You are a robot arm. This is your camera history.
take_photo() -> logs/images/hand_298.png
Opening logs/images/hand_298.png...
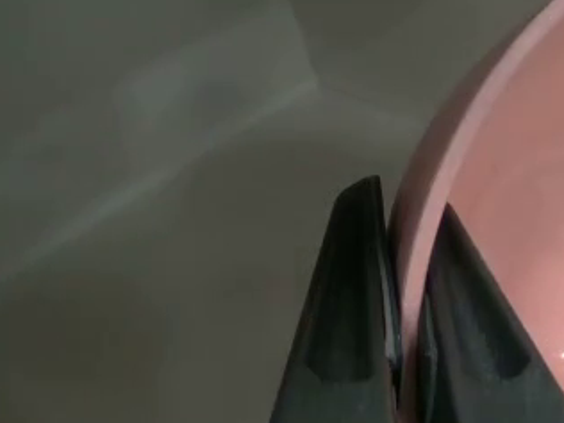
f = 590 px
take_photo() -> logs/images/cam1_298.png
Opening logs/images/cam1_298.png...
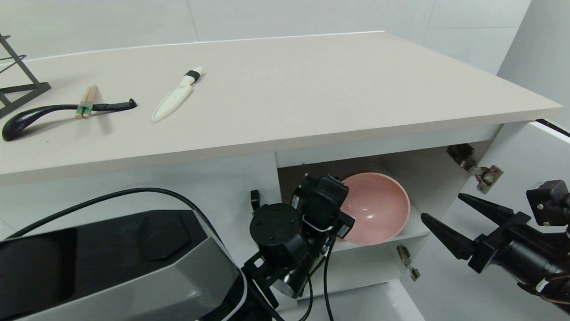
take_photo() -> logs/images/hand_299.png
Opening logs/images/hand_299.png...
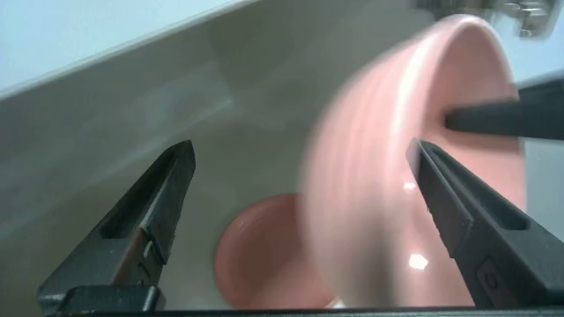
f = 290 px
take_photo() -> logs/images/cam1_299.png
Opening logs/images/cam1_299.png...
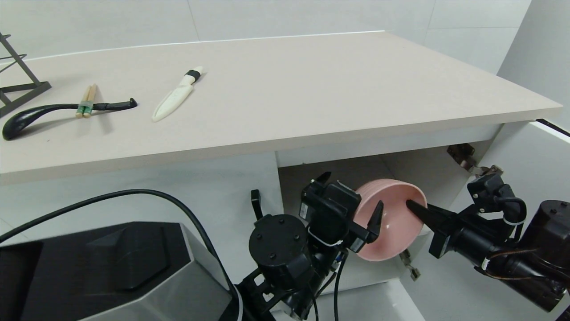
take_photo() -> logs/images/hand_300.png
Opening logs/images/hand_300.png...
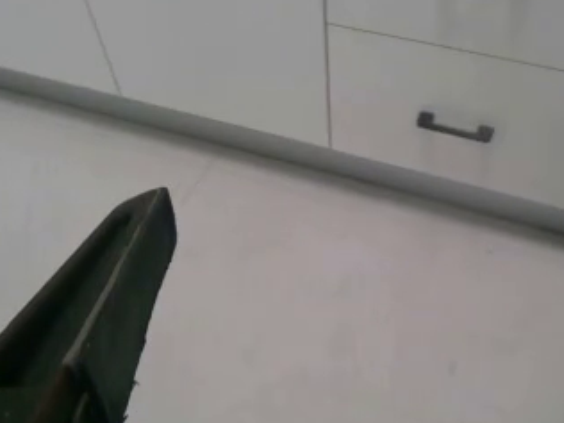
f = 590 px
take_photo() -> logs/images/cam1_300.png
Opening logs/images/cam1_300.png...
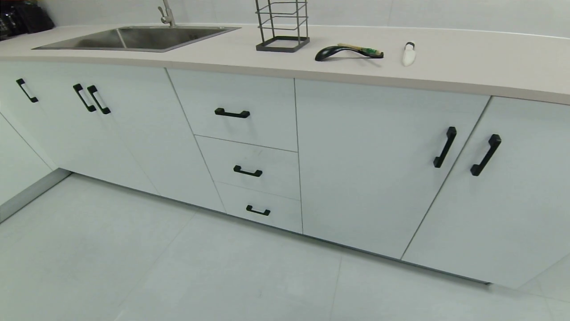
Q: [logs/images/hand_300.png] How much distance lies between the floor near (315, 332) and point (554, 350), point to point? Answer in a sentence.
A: From the floor near (315, 332) to point (554, 350) it is 0.336 m.
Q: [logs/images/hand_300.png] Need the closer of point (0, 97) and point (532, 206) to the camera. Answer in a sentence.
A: Between point (532, 206) and point (0, 97), the nearer to the camera turns out to be point (532, 206).
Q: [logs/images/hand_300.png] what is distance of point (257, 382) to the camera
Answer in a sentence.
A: From the lens, point (257, 382) is about 0.795 m away.
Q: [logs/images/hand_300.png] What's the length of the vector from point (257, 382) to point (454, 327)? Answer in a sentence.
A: The estimated distance from point (454, 327) to point (257, 382) is 0.284 m.
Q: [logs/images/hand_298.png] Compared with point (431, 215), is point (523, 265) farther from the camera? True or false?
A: True.
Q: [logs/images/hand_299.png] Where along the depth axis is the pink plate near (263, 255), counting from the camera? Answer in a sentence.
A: The distance between the lens and the pink plate near (263, 255) is 0.351 m.
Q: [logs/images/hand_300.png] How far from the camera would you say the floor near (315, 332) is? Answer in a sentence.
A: The floor near (315, 332) lies at roughly 0.836 m from the camera.
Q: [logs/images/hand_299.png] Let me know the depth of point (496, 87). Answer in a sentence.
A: The distance from the camera to point (496, 87) comes out to 0.149 m.
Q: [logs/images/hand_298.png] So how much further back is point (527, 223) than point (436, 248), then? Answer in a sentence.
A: The difference in camera distance, point (527, 223) minus point (436, 248), is 0.049 m.
